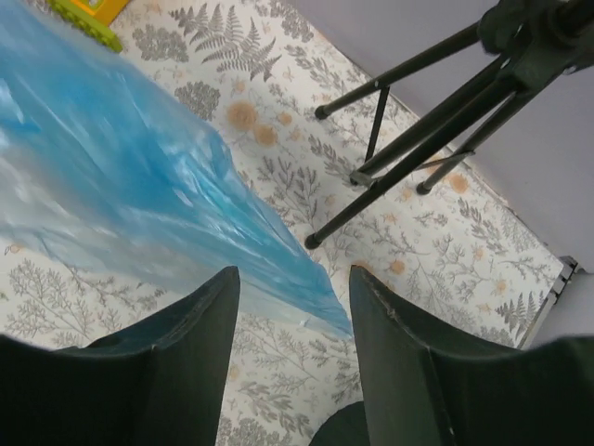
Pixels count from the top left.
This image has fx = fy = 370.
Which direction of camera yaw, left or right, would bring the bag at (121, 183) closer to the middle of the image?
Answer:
left
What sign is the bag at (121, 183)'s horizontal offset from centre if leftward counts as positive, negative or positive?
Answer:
positive
